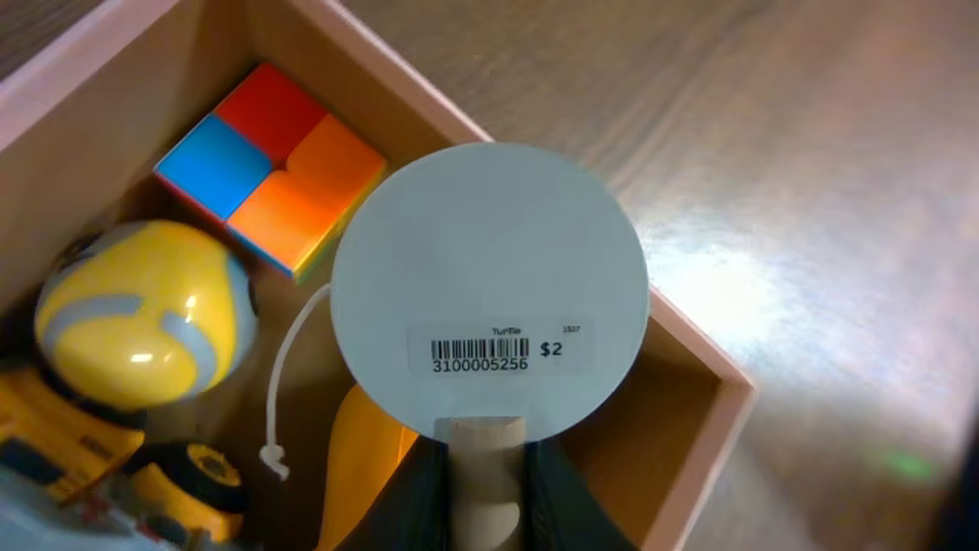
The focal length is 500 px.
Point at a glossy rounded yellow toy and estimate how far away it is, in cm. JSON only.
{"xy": [144, 320], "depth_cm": 13.4}
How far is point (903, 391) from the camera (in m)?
0.321
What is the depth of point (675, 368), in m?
0.166
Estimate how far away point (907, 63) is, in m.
0.354
